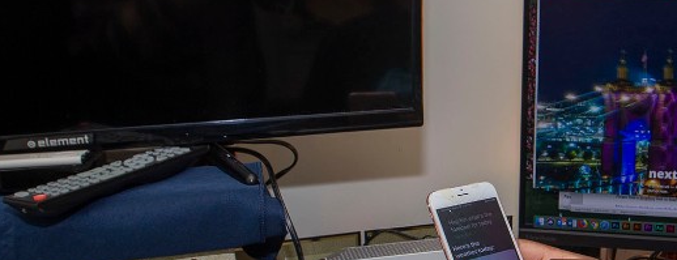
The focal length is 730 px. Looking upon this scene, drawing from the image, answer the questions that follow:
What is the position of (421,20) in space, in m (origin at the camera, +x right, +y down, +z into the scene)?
(0.11, -0.14, 0.92)

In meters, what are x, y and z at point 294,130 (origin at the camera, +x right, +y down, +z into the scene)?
(-0.05, 0.00, 0.90)

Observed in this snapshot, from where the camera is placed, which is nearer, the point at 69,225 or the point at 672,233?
the point at 69,225

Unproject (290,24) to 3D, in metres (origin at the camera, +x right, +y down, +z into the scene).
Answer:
(-0.05, -0.12, 0.88)

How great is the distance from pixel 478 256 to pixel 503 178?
1.20 feet

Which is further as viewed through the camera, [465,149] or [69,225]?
[465,149]

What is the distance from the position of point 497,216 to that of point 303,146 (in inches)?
14.2

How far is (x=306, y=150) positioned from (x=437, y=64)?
226 millimetres

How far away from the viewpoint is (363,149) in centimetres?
107

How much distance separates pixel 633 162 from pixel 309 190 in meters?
0.46

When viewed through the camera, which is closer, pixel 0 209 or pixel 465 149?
pixel 0 209

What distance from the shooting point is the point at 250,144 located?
1060 millimetres

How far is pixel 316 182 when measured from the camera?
1.08 meters

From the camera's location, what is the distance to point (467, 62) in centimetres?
106

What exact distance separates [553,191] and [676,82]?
0.21m

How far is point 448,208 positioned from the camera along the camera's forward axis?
2.56ft

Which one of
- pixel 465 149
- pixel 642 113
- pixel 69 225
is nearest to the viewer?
pixel 69 225

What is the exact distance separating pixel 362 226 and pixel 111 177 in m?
0.43

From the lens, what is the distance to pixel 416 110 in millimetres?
927

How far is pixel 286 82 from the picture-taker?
893 millimetres

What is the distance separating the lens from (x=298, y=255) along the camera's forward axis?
0.97 meters

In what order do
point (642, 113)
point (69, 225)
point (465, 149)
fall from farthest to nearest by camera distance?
point (465, 149) > point (642, 113) > point (69, 225)

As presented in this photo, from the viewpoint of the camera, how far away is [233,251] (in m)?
0.76
